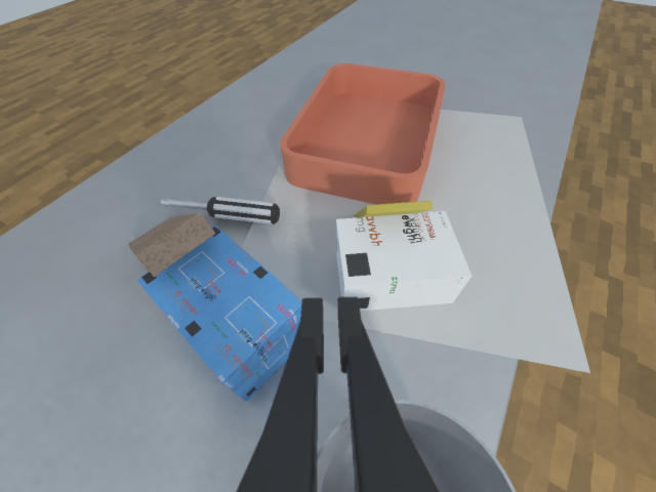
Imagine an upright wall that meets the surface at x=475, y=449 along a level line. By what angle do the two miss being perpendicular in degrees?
About 89 deg.

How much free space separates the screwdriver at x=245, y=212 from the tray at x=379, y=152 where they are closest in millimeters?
About 48 millimetres.

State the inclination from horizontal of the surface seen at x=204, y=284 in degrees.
About 0 deg.

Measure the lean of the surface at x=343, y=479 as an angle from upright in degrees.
About 90 deg.

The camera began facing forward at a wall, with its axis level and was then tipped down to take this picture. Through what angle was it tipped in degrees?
About 54 deg.

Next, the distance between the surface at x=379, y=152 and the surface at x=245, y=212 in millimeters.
About 202 millimetres.

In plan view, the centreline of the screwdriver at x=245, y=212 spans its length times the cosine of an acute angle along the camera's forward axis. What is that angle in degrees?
About 79 deg.

